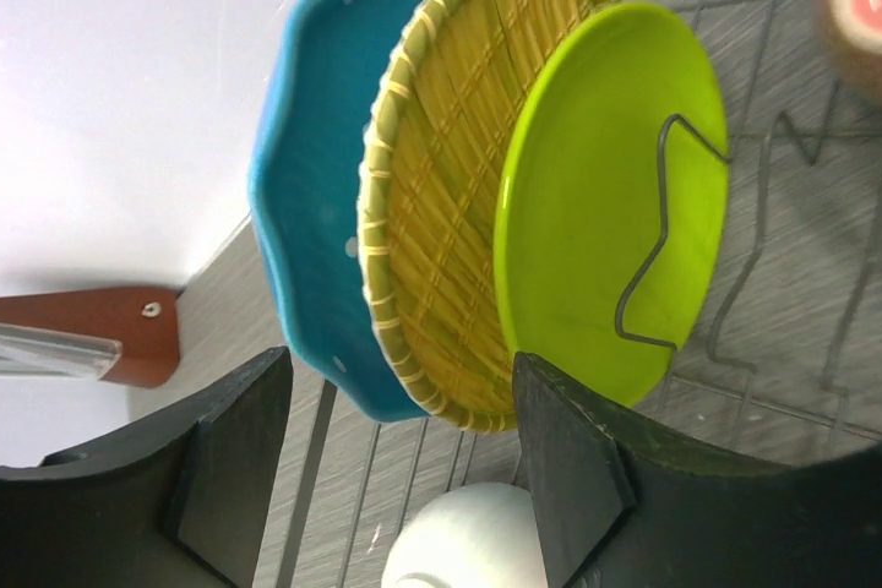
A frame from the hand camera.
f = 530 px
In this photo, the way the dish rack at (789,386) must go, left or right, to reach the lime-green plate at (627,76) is left.
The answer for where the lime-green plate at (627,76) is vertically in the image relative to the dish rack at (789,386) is up.
